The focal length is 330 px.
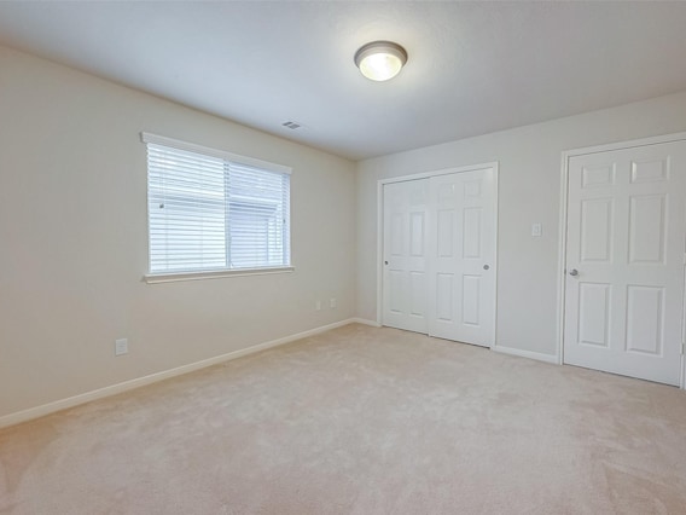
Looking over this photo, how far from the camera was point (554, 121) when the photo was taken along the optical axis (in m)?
3.12

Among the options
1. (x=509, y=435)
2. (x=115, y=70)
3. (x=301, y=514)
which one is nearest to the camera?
(x=301, y=514)

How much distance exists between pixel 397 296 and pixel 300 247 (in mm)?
1515

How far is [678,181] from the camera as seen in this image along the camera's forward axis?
254 centimetres

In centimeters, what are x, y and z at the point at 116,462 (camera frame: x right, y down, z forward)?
(-121, 110, 181)

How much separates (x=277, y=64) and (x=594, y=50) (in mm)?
2063

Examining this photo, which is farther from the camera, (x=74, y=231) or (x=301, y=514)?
(x=74, y=231)

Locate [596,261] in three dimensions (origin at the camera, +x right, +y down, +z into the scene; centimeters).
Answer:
(236, 4, 293)

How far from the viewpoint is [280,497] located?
1.53m

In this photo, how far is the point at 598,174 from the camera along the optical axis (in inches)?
114

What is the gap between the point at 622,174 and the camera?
2780 millimetres

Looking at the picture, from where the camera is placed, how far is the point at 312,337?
4.13m

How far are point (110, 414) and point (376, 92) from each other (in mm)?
3067

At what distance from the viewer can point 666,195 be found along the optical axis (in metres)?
2.59

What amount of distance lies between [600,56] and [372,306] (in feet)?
11.8

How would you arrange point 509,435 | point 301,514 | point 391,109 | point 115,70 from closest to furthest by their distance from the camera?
point 301,514 < point 509,435 < point 115,70 < point 391,109

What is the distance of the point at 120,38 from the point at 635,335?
446 centimetres

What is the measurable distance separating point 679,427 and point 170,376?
379 cm

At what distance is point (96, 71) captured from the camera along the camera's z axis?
96.6 inches

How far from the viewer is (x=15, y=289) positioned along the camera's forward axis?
224 centimetres

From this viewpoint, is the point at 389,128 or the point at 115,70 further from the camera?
the point at 389,128

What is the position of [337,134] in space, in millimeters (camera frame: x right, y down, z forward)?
(-52, -1372, 3660)

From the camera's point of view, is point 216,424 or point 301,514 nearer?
point 301,514
